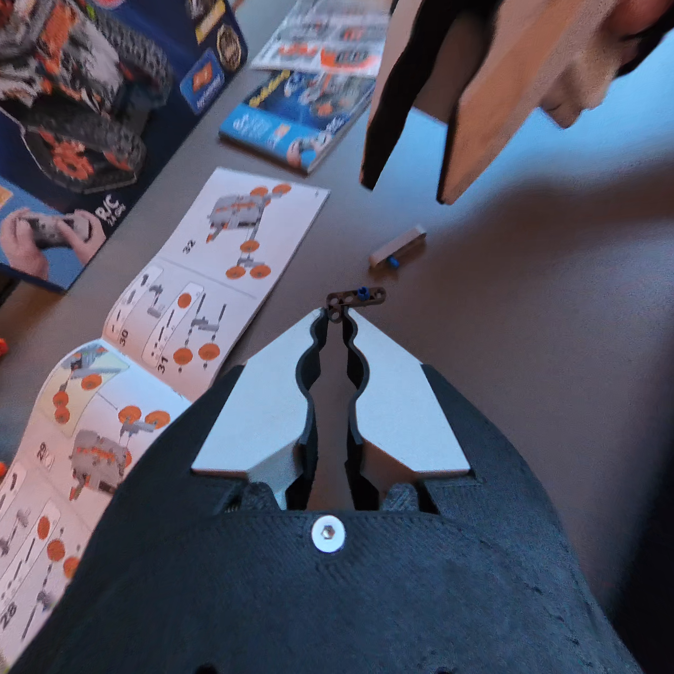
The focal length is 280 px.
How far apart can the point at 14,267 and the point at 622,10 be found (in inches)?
15.24

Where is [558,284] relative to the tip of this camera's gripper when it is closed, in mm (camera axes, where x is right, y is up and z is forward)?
(120, 14, 0)

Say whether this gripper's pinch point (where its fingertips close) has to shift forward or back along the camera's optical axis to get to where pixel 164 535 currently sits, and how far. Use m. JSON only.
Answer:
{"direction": "back", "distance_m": 0.099}

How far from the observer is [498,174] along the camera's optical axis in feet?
0.60

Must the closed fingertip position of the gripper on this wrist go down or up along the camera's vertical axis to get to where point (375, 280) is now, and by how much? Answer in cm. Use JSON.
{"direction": "up", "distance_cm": 2.2}

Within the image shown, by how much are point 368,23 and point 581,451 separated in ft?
1.26

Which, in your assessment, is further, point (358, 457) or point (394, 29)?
point (394, 29)

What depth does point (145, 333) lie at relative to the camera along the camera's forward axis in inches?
8.45

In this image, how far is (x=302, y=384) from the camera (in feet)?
0.29

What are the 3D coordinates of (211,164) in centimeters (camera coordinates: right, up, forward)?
(-12.0, 16.4, 26.9)

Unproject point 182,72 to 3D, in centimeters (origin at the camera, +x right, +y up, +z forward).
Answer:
(-14.5, 24.8, 26.5)

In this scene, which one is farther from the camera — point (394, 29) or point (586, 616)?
point (394, 29)

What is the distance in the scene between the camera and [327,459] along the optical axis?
157mm

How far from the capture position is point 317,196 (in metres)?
0.22

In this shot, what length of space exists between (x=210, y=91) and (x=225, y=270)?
0.725 ft

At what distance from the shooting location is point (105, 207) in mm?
263

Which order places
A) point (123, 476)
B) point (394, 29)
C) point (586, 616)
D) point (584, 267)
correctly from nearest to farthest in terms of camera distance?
1. point (586, 616)
2. point (394, 29)
3. point (584, 267)
4. point (123, 476)

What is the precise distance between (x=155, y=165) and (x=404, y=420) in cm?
34.5

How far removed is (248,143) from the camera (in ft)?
0.84

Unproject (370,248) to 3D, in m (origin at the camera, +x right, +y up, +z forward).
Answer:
(0.023, 0.060, 0.192)

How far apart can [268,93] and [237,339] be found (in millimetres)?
251

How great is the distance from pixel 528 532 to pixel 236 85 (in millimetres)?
419

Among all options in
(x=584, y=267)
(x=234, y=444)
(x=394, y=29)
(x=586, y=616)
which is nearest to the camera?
(x=586, y=616)

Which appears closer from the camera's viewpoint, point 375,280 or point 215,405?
point 215,405

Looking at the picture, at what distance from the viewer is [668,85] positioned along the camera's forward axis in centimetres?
17.2

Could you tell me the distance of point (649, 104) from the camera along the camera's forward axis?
0.17 m

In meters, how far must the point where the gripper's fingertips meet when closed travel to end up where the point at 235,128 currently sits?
0.23
